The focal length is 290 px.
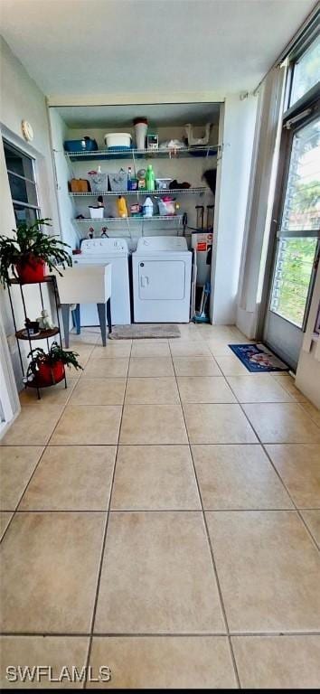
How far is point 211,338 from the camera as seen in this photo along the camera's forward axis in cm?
319

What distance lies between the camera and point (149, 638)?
2.61 ft

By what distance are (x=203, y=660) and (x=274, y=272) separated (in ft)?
8.94

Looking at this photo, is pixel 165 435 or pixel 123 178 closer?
pixel 165 435

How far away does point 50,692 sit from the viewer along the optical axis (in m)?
0.71

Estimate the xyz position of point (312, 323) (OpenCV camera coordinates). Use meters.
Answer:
(1.00, -0.15, 1.92)

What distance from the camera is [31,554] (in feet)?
3.33

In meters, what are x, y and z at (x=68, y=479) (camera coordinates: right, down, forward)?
(-0.42, 0.60, 1.33)

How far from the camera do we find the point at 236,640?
0.79m

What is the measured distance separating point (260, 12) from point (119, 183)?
196 cm

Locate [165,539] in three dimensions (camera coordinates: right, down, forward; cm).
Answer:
(2, 70, 106)

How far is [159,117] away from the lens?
3.26 m

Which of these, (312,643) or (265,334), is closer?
(312,643)

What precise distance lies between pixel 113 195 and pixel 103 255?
2.94ft

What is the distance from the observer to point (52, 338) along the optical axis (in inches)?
114

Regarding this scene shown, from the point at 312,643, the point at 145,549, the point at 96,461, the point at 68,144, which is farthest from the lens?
the point at 68,144

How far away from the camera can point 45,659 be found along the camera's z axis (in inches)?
30.2

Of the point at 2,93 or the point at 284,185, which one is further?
the point at 284,185

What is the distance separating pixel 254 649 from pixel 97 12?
3.11 meters

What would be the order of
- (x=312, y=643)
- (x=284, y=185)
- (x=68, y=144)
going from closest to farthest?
1. (x=312, y=643)
2. (x=284, y=185)
3. (x=68, y=144)

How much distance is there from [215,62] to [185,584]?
11.2 feet

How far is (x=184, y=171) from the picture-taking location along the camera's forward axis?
3.65 metres

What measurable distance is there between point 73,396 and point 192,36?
2.65 m
